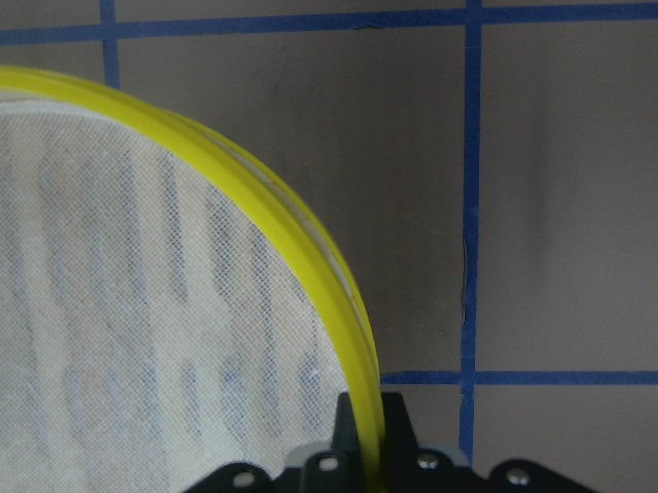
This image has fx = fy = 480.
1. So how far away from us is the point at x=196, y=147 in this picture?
11.7 cm
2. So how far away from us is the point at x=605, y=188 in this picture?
30.8 cm
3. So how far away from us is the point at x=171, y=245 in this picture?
15.5 cm
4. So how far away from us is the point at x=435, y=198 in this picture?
31.5 cm
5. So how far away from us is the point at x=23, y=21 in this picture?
31.4 cm
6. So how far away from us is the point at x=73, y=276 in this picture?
15.9 cm
